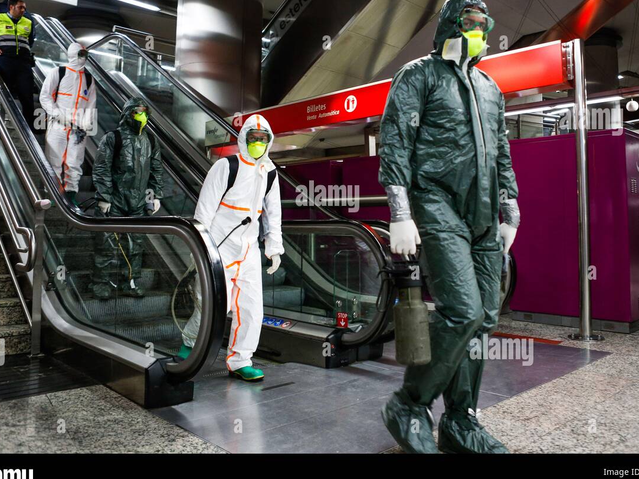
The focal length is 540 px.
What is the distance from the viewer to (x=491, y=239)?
237 cm

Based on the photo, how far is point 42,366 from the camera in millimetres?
3981

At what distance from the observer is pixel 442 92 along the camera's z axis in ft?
7.66

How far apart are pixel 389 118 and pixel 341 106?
16.1 feet

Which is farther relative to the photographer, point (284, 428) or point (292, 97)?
point (292, 97)

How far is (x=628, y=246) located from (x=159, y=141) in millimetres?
5595

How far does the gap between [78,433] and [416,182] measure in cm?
205

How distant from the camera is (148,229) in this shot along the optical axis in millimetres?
3475

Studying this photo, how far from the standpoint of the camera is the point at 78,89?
21.1 ft

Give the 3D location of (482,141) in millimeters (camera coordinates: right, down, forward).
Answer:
(715, -430, 2332)

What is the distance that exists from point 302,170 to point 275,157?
468cm

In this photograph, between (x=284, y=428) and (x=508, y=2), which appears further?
(x=508, y=2)

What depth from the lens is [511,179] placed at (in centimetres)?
254

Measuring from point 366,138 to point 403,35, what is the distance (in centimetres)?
201

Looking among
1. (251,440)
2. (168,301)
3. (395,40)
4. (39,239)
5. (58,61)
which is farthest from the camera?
(395,40)

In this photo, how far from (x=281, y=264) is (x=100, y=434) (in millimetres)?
2424

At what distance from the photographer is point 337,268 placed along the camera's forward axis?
4546mm

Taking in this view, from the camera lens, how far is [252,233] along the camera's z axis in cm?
398

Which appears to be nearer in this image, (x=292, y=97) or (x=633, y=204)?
(x=633, y=204)

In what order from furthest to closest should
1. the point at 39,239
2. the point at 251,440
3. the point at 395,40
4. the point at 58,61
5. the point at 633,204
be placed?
1. the point at 395,40
2. the point at 58,61
3. the point at 633,204
4. the point at 39,239
5. the point at 251,440

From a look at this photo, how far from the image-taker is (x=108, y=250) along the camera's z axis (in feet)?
12.6

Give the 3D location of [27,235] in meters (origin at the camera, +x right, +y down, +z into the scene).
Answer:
(-2.26, -0.04, 4.21)

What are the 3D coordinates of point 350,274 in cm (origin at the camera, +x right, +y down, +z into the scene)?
(26, 29, 449)
